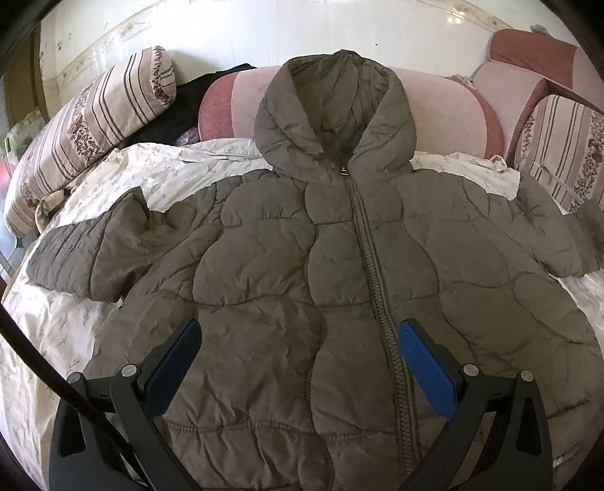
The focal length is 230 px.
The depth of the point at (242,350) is 13.7 cm.
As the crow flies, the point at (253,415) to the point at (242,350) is 4.3 cm.
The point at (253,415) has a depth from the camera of 10.9 cm.
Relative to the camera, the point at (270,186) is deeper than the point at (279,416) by 17.4 cm.
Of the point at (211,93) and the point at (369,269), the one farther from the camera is the point at (211,93).
